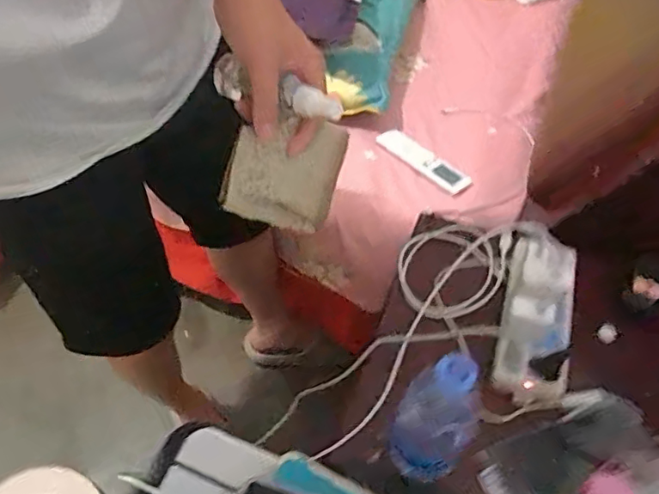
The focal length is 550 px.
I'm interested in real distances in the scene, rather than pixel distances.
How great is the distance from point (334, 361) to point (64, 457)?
658 millimetres

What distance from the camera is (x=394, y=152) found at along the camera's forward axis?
1.030 m

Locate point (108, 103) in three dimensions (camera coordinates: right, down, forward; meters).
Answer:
(-0.188, -0.121, 0.454)

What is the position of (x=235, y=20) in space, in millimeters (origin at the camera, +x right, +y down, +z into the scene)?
(-78, -184, 450)

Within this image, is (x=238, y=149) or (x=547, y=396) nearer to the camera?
(x=238, y=149)

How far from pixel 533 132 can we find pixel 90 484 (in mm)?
1132

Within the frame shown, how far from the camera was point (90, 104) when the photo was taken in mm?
442

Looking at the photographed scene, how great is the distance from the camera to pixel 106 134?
470mm

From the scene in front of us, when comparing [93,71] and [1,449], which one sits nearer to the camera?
[93,71]

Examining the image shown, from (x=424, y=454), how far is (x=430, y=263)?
29.7 centimetres

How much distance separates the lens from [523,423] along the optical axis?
61.9cm

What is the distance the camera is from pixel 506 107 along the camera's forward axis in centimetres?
113.0

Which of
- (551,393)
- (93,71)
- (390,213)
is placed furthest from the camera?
(390,213)

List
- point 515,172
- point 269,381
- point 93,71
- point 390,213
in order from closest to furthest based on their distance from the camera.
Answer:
1. point 93,71
2. point 390,213
3. point 515,172
4. point 269,381

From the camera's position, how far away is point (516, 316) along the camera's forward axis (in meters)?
0.630

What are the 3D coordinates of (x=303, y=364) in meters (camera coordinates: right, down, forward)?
(-0.054, 0.236, 1.084)

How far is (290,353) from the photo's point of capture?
3.581 ft

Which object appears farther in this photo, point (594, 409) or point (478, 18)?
point (478, 18)

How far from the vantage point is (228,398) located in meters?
1.321

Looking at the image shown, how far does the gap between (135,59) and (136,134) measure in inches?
2.93

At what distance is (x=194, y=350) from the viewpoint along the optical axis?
4.455ft

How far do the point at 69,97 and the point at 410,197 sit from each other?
25.22 inches

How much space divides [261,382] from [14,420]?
0.565 meters
